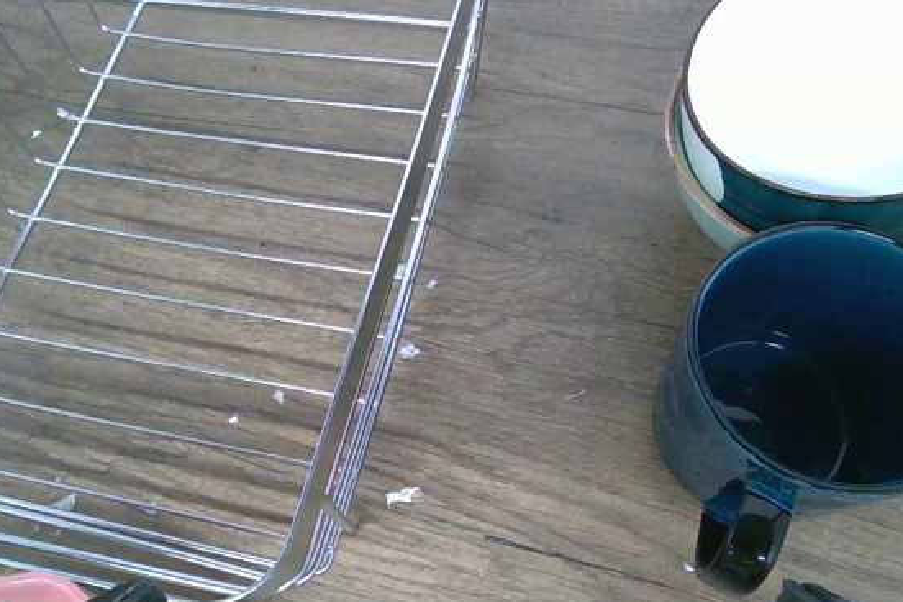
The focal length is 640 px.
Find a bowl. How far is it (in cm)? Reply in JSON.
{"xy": [830, 107], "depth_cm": 21.9}
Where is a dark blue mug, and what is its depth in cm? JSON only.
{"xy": [826, 378], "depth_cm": 26.0}
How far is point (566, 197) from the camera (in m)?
0.318
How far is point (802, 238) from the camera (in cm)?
20.6
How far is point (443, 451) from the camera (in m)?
0.280
